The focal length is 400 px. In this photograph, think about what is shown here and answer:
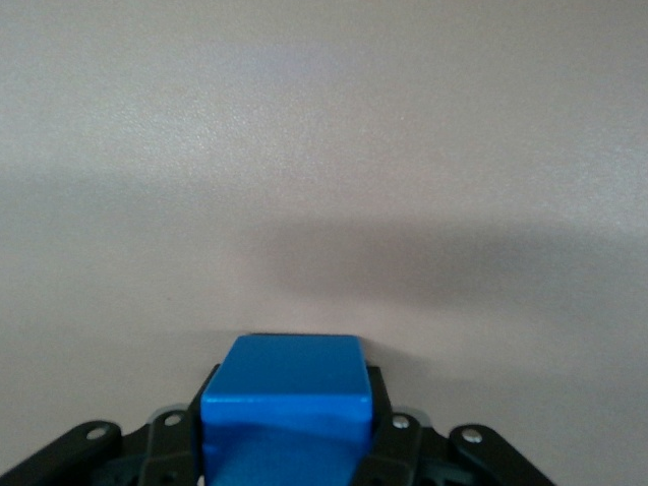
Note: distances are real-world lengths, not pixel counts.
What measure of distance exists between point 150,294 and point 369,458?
0.110 meters

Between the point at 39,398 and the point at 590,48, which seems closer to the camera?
the point at 590,48

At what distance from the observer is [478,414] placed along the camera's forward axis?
0.501 feet

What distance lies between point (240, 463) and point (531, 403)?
111mm

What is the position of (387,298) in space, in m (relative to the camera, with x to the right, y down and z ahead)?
(0.024, 0.021, 0.150)

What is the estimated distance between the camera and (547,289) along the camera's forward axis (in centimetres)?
14.5

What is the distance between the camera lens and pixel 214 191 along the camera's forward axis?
0.152 metres

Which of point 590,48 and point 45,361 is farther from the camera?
point 45,361

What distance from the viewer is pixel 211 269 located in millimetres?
156

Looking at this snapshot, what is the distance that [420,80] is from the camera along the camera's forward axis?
14.0 cm

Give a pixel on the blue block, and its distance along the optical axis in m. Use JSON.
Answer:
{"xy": [287, 397], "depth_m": 0.111}

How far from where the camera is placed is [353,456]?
0.112m

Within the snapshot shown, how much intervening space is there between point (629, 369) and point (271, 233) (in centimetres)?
14.4

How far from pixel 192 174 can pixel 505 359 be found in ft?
0.457

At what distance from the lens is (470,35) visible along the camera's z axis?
13.6cm

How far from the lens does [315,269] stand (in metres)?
0.152

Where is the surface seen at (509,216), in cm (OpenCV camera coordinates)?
(6.7, -1.0, 14.3)
